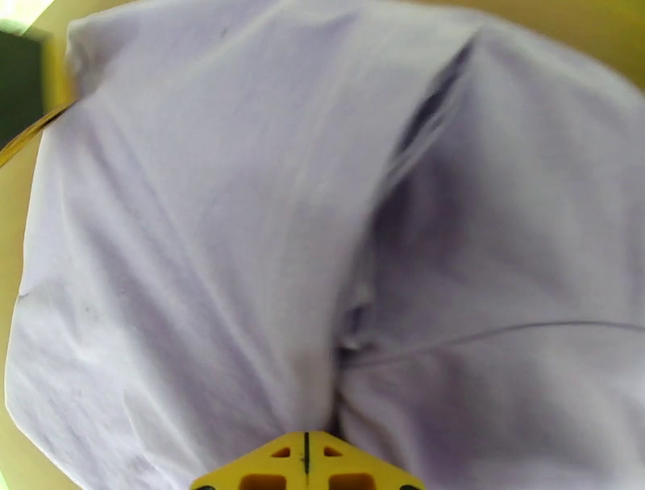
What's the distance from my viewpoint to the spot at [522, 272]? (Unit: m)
0.086
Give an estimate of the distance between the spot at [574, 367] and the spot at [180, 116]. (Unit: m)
0.166
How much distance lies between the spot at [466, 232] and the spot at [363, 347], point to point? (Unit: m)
0.045
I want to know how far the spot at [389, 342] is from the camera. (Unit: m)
0.096
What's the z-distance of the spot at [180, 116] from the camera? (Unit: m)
0.114
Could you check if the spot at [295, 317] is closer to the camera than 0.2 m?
yes
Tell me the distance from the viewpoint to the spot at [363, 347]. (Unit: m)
0.099
